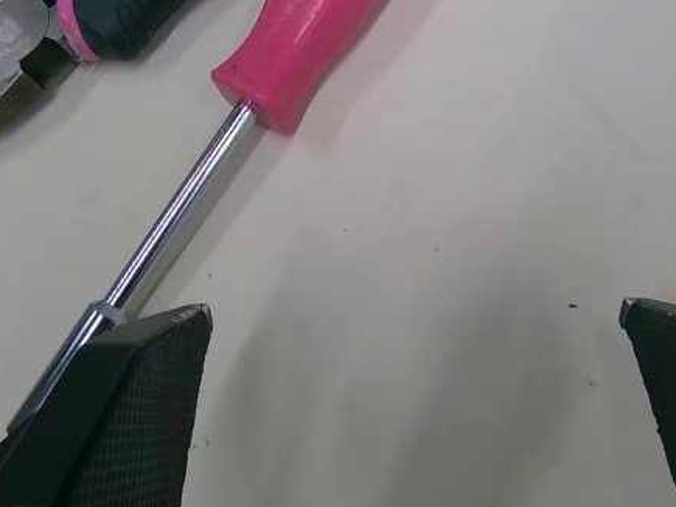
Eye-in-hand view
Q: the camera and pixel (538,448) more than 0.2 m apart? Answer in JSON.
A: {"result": false}
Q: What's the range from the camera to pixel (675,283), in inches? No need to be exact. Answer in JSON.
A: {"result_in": 4}
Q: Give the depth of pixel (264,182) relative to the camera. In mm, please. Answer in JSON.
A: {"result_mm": 137}
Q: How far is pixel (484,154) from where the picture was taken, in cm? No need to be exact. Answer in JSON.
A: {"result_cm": 13}
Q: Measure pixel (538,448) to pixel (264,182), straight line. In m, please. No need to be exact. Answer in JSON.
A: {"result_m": 0.08}
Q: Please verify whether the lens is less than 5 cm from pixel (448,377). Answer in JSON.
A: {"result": false}
